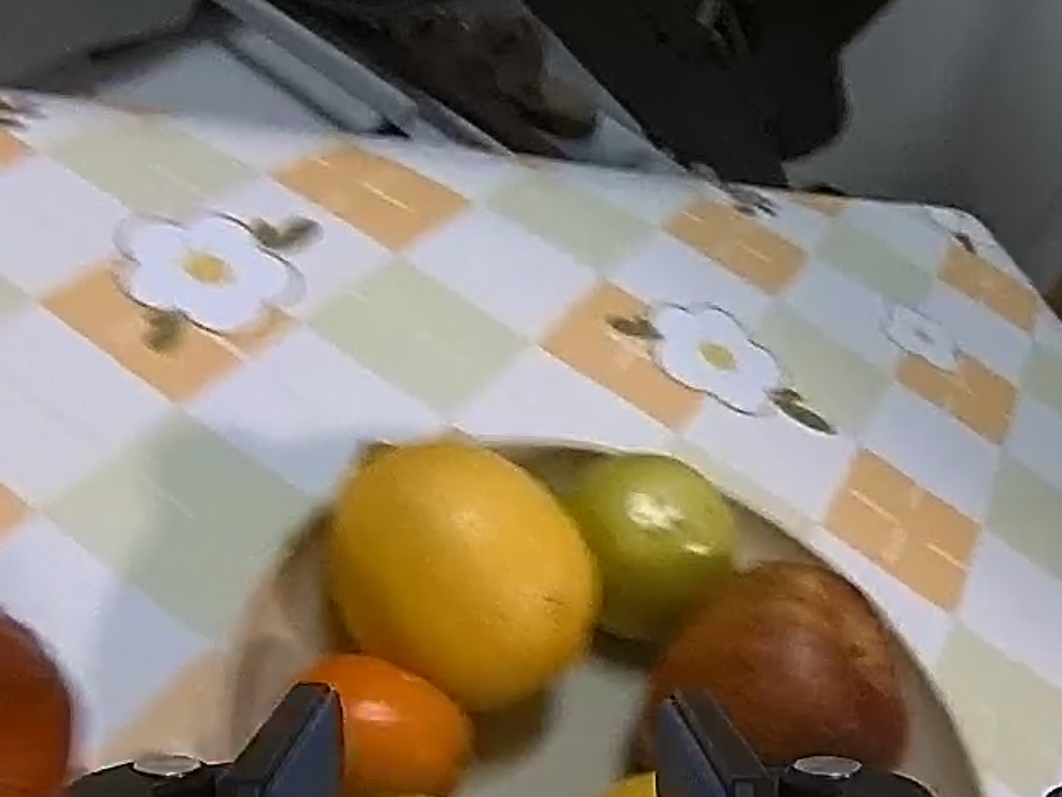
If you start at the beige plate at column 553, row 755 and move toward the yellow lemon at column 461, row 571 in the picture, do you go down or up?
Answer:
up
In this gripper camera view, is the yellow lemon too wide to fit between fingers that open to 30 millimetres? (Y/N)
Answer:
Y
